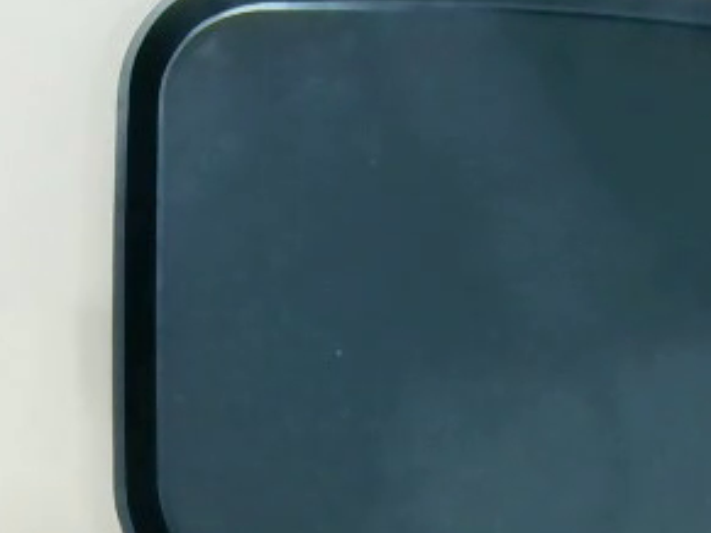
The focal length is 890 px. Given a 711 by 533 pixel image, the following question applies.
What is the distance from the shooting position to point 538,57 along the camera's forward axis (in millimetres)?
367

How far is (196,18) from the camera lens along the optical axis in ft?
1.166

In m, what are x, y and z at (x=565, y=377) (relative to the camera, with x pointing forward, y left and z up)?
(0.334, -0.081, -0.042)

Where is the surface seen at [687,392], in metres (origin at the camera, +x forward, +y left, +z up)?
(0.337, -0.134, -0.048)

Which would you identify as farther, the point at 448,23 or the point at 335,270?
the point at 448,23

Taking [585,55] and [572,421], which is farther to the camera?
[585,55]

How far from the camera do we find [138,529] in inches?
11.65

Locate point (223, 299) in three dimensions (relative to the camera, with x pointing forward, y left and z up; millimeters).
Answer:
(331, 50, -12)

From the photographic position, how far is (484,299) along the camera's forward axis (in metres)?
0.339

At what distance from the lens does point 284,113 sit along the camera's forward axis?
0.351 metres

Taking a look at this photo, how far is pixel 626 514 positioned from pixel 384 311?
0.403 ft

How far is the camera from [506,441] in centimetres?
32.6

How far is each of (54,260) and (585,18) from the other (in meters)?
0.247

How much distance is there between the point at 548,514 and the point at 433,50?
0.193 metres

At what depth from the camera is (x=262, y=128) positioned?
34.9 cm

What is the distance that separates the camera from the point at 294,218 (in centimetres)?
34.1

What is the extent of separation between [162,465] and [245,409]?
0.037 meters

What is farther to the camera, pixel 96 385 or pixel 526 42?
pixel 526 42

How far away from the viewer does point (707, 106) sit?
36.9 centimetres

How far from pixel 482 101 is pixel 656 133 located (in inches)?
3.03

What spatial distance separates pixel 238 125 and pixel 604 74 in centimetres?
15.7
